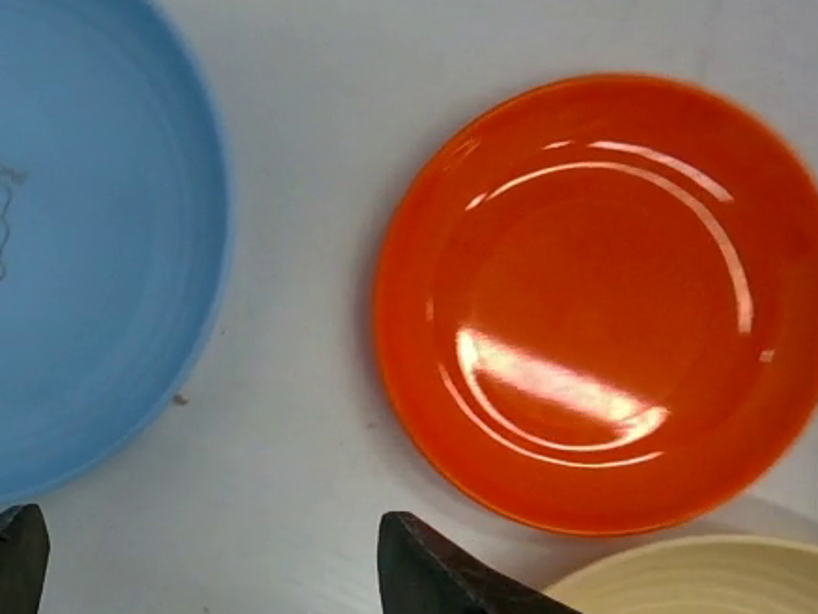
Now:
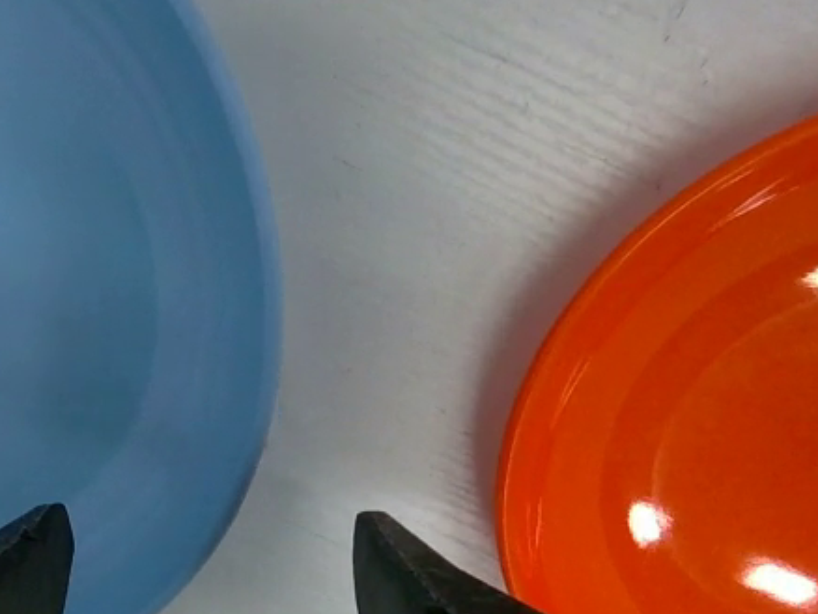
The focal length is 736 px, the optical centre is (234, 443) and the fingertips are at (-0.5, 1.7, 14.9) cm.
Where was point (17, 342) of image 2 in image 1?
[59, 263]
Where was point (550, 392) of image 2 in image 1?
[392, 268]
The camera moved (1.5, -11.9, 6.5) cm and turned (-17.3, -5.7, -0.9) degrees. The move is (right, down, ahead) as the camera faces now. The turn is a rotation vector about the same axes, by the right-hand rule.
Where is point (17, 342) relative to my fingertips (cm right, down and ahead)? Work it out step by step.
Same point in image 1: (59, 263)
Lens distortion: small
With the camera's turn undone = (59, 263) rotated by (17.3, 5.7, 0.9) degrees = (123, 4)
Parallax in y = 4 − 342 = -338 px
Pixels from centre = 4 − 443 = -439 px
Depth = (focal length × move down − pixels from centre × move ahead) / parallax = (736 × (-11.9) − (-439) × 6.5) / (-338) = (-8758.4 − (-2853.5)) / (-338) = -5904.9 / (-338) = 17.5 cm
Right of the camera = (x − centre x) × depth / focal length = (17 − 234) × 17.5 / 736 = -5.2 cm
Down from the camera = (y − centre y) × depth / focal length = (342 − 443) × 17.5 / 736 = -2.4 cm
Offset = (right, down, depth) − fingertips = (-5.2, -2.4, 17.5) − (-0.5, 1.7, 14.9) = (-4.7, -4.1, 2.6) cm
Would closing now pinch that exact spot? no
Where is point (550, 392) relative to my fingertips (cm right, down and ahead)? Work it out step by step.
Same point in image 1: (392, 268)
Lens distortion: small
With the camera's turn undone = (392, 268) rotated by (17.3, 5.7, 0.9) degrees = (503, 0)
Parallax in y = 0 − 392 = -392 px
Pixels from centre = 0 − 443 = -443 px
Depth = (focal length × move down − pixels from centre × move ahead) / parallax = (736 × (-11.9) − (-443) × 6.5) / (-392) = (-8758.4 − (-2879.5)) / (-392) = -5878.9 / (-392) = 15.0 cm
Right of the camera = (x − centre x) × depth / focal length = (550 − 234) × 15.0 / 736 = 6.4 cm
Down from the camera = (y − centre y) × depth / focal length = (392 − 443) × 15.0 / 736 = -1.0 cm
Offset = (right, down, depth) − fingertips = (6.4, -1.0, 15.0) − (-0.5, 1.7, 14.9) = (6.9, -2.7, 0.1) cm
Would closing now pinch that exact spot? no
